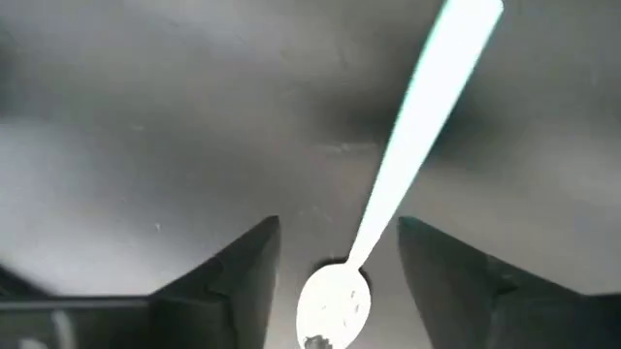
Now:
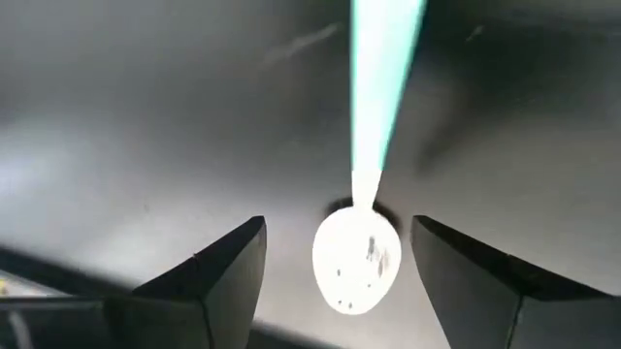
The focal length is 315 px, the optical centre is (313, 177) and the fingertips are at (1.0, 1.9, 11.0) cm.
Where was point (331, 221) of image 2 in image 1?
[323, 271]
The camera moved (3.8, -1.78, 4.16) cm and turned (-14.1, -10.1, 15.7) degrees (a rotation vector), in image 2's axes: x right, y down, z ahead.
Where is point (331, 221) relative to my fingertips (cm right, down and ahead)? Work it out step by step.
Match in image 1: (323, 271)
Lens distortion: small
With the camera's turn undone = (323, 271) rotated by (14.1, 10.1, -15.7) degrees = (392, 179)
Parallax in x = 392 - 331 = 61 px
Pixels from centre = 392 - 313 = 79 px
Depth = (focal length * move right - pixels from centre * move ahead) / parallax = (315 * 3.8 - 79 * 4.16) / 61 = (1197 - 328.64) / 61 = 868.36 / 61 = 14.2 cm
Right of the camera = (x - centre x) * depth / focal length = (331 - 313) * 14.2 / 315 = 0.8 cm
Down from the camera = (y - centre y) * depth / focal length = (221 - 177) * 14.2 / 315 = 2.0 cm
Offset = (right, down, depth) - fingertips = (0.8, 2.0, 14.2) - (1.0, 1.9, 11.0) = (-0.2, 0.1, 3.2) cm
Would closing now pinch that exact spot? no
